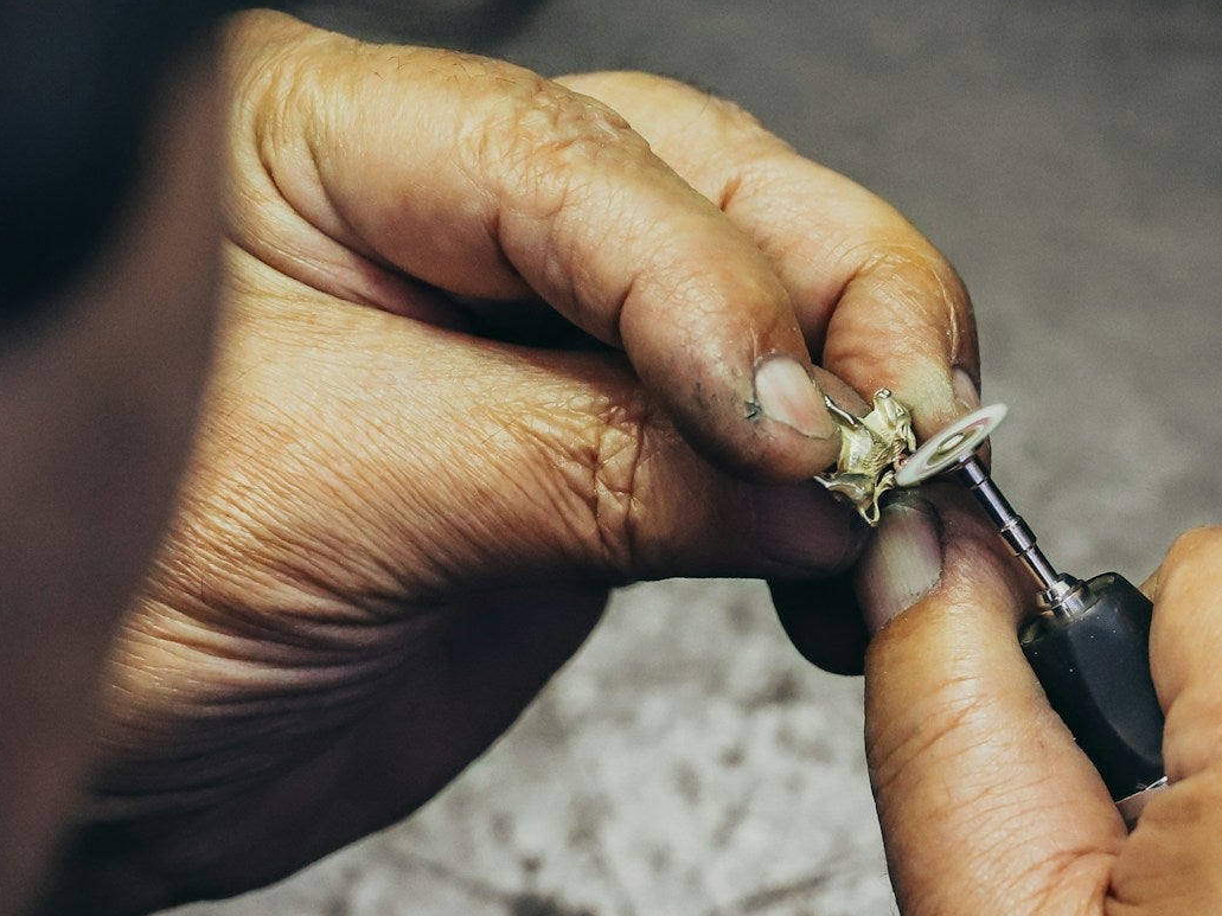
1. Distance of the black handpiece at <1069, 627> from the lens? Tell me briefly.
The camera is separated from the black handpiece at <1069, 627> by 21.6 cm.
